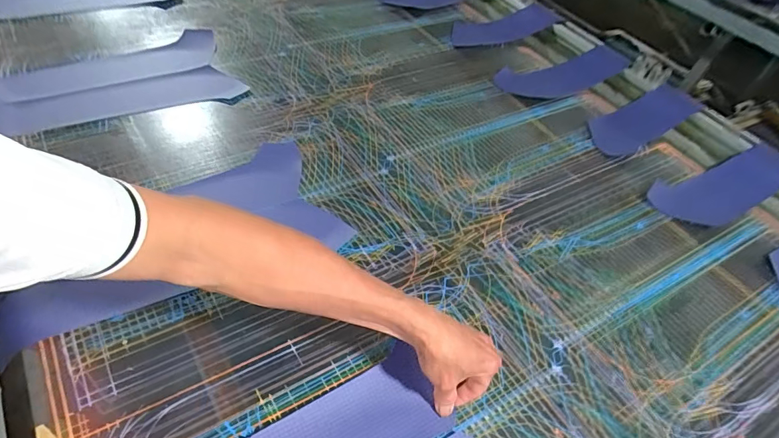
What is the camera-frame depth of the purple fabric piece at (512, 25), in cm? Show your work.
Opposite edges: (450, 41), (557, 14)
Real span parallel to the image plane ≈ 26.2 cm
Span in pixels = √((557 - 450)² + (41 - 14)²) = 110 px
Focal length ≈ 430 px
Depth = focal length × real span / span in pixels = 430 × 26.2 / 110 = 102.4 cm
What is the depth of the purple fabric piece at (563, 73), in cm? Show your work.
Opposite edges: (503, 91), (629, 59)
Real span parallel to the image plane ≈ 28.3 cm
Span in pixels = √((629 - 503)² + (91 - 59)²) = 130 px
Depth = focal length × real span / span in pixels = 430 × 28.3 / 130 = 93.6 cm
